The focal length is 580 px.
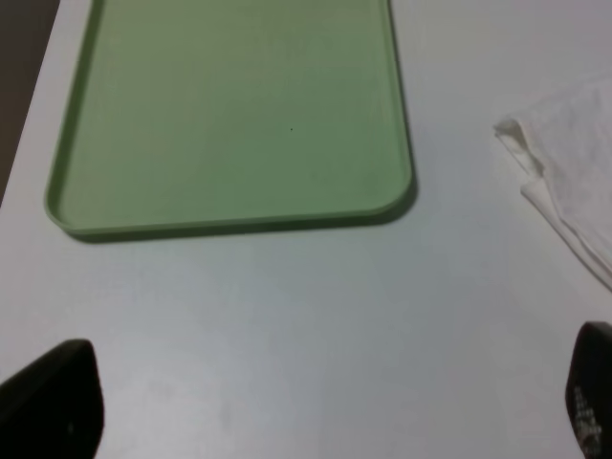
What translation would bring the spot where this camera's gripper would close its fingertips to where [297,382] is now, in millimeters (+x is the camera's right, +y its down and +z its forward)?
(-12, 62, 236)

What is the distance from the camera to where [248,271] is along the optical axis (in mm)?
399

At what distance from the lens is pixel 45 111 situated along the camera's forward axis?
18.79 inches

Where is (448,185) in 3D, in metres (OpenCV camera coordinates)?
(0.100, -0.035, 0.421)

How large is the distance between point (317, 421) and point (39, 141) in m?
0.308

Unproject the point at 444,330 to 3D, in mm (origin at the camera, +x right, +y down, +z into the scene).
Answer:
(85, 62, 371)

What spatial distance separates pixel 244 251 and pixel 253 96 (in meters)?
0.139

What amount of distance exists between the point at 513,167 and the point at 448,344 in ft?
0.474

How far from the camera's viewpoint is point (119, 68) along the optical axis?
19.42 inches

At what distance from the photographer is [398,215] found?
0.413 metres

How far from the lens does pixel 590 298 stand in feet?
1.225

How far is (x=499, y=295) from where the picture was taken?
0.379 metres

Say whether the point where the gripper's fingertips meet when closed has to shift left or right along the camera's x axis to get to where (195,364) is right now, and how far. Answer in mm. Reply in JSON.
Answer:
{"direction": "left", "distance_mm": 77}

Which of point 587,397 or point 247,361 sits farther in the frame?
point 247,361

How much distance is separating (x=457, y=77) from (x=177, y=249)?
0.850 feet

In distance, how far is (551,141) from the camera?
0.412 m

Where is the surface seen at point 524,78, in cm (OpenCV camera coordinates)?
(16.9, -12.3, 46.5)

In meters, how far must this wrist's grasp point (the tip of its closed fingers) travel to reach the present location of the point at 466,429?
0.250

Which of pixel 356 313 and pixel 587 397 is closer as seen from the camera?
pixel 587 397

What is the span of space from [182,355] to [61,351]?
26.7cm

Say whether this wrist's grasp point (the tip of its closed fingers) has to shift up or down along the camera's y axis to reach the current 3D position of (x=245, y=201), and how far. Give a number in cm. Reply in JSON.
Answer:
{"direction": "up", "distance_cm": 5.3}

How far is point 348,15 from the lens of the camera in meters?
0.509

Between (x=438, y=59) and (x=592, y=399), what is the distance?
0.408m

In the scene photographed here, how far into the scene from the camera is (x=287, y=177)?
16.93 inches

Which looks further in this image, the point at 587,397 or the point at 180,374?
the point at 180,374
